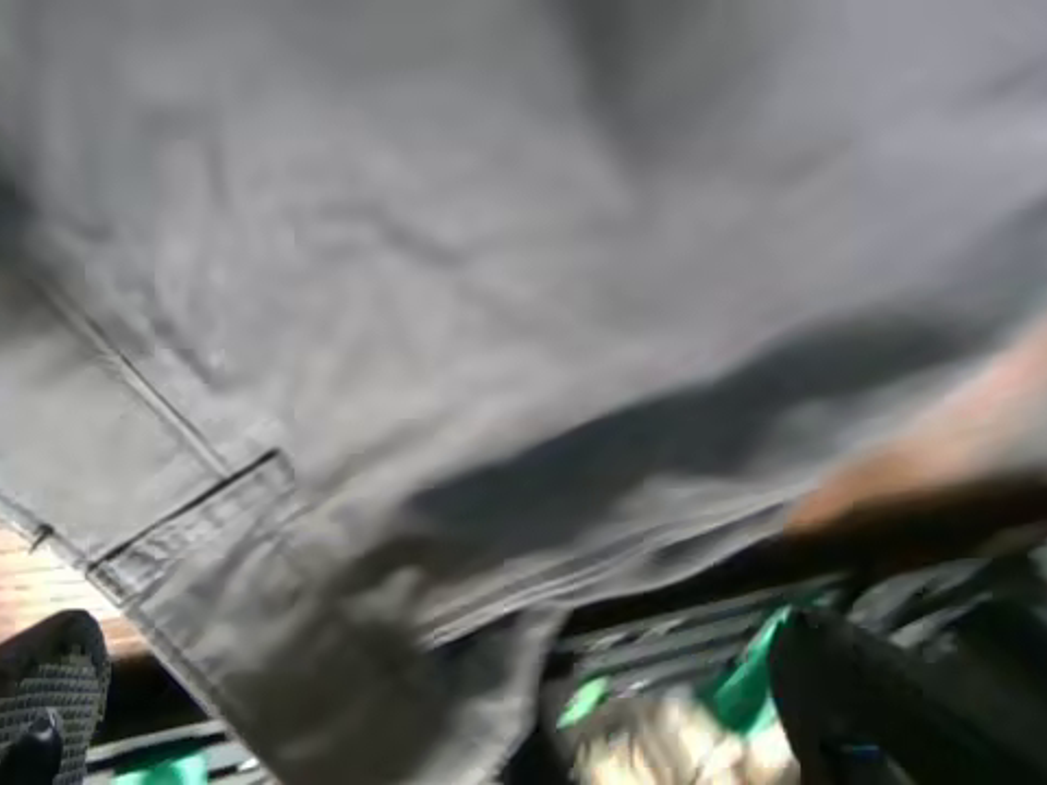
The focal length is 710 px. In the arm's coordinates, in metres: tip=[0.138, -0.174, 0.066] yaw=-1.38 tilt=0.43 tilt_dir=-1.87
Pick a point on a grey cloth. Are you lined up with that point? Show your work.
Grey cloth: pixel (391, 284)
Spot straight below the gripper: (298, 338)
Gap right in the picture ≈ 0.022 m
Gap up in the picture ≈ 0.009 m
Picture right, in the arm's axes = (cos(yaw), sin(yaw)) = (cos(-1.38), sin(-1.38)) = (0.190, -0.982)
Picture up, in the arm's axes = (-sin(yaw), cos(yaw)) = (0.982, 0.190)
Move = gap right × picture right + gap up × picture up = 0.022 × (0.190, -0.982) + 0.009 × (0.982, 0.190) = (0.013, -0.020) m
Goal = tip + move = (0.138, -0.174) + (0.013, -0.020) = (0.151, -0.194) m
Length of the move = √(0.013² + (-0.020)²) = 0.024 m
Lined up (within 0.02 m)? 0.024 ≥ 0.02, so no
